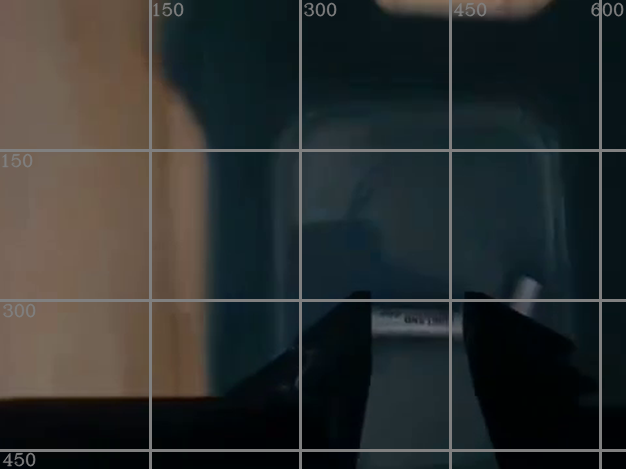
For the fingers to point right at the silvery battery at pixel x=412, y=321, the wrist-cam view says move down.
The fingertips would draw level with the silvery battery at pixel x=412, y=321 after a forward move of 5 centimetres.
